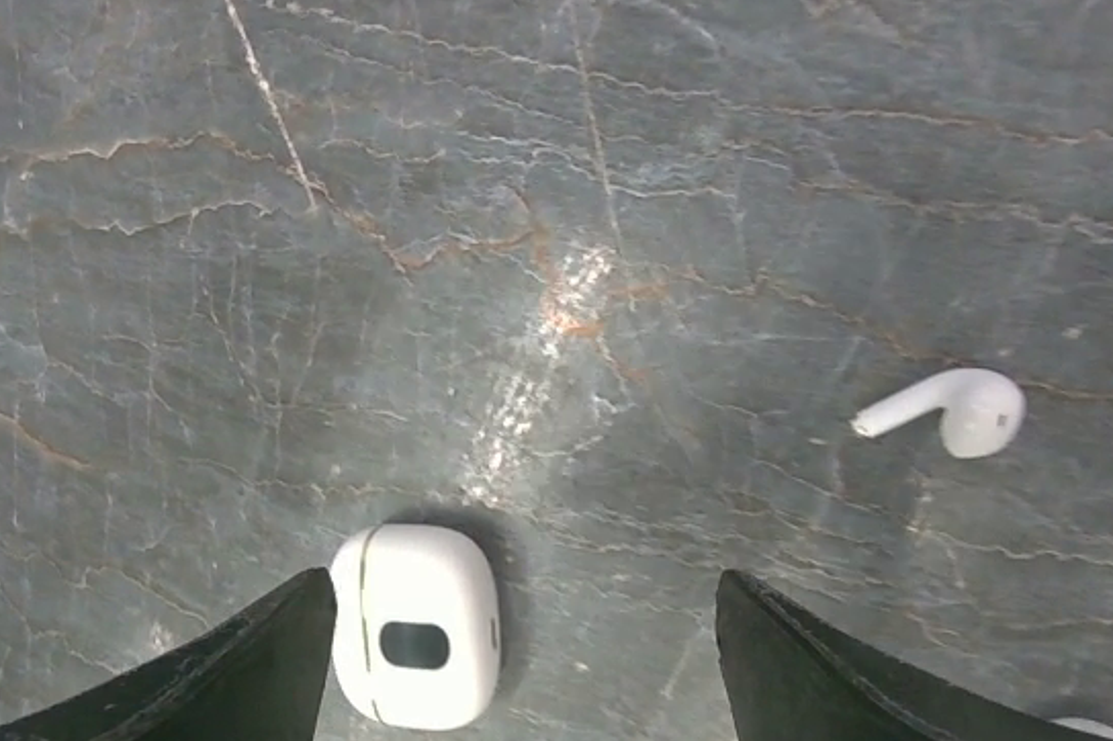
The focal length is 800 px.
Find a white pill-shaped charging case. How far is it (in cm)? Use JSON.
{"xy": [418, 647], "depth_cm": 19.7}
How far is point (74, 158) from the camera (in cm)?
23.1
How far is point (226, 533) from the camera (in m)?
0.24
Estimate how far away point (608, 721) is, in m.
0.21
